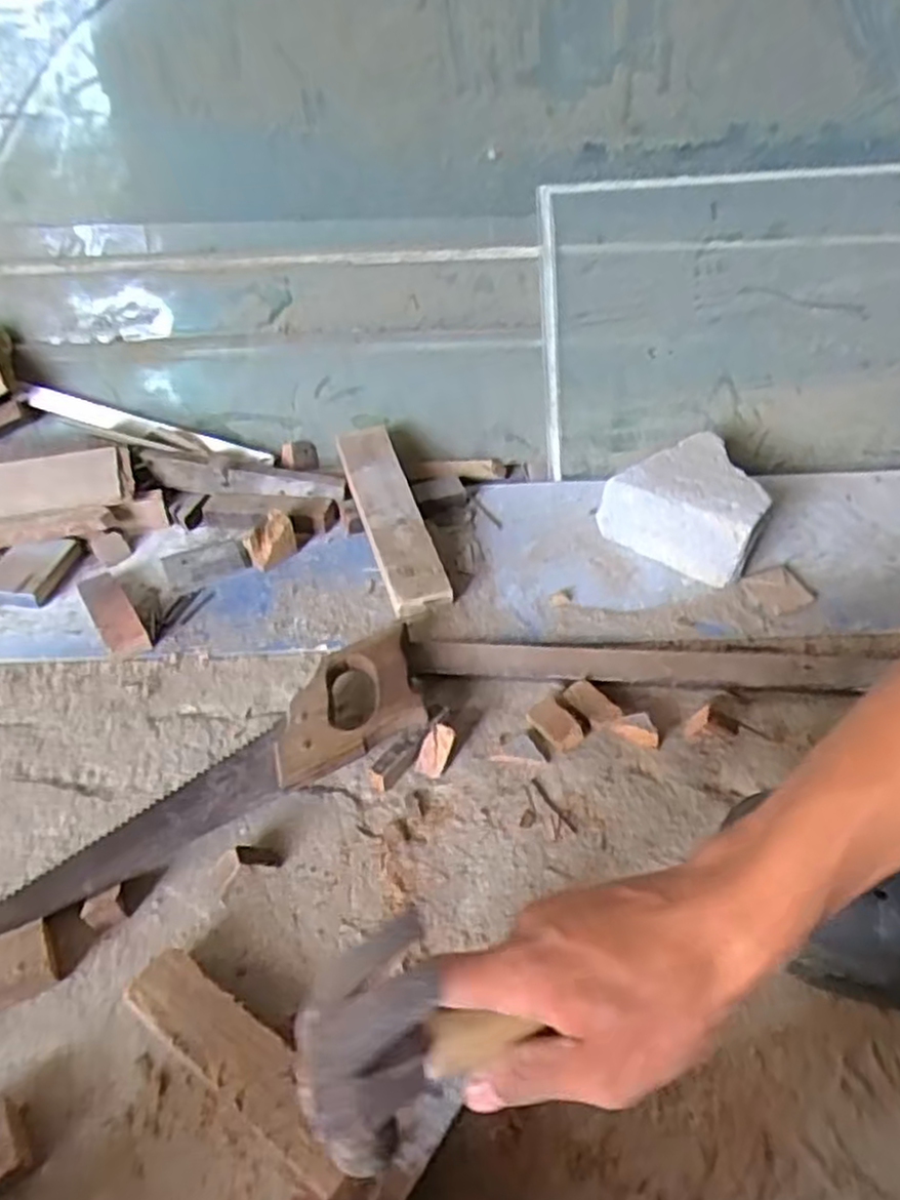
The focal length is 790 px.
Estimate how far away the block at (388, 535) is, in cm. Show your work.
Edges: (359, 429), (426, 610)
Actual size ≈ 17.8 cm
Size in the image = √((426 - 359)² + (610 - 429)²) = 193 px
Depth = focal length · actual size / size in the image = 790 · 17.8 / 193 = 72.9 cm
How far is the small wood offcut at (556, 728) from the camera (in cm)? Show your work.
Edges: (536, 703), (575, 747)
Actual size ≈ 4.5 cm
Size in the image = √((575 - 536)² + (747 - 703)²) = 59 px
Depth = focal length · actual size / size in the image = 790 · 4.5 / 59 = 60.3 cm
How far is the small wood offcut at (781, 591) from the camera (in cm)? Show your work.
Edges: (748, 602), (804, 583)
Actual size ≈ 5.2 cm
Size in the image = √((804 - 748)² + (602 - 583)²) = 59 px
Depth = focal length · actual size / size in the image = 790 · 5.2 / 59 = 69.6 cm
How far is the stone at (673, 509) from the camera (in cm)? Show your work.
Edges: (606, 481), (751, 548)
Actual size ≈ 14.7 cm
Size in the image = √((751 - 606)² + (548 - 481)²) = 160 px
Depth = focal length · actual size / size in the image = 790 · 14.7 / 160 = 72.6 cm
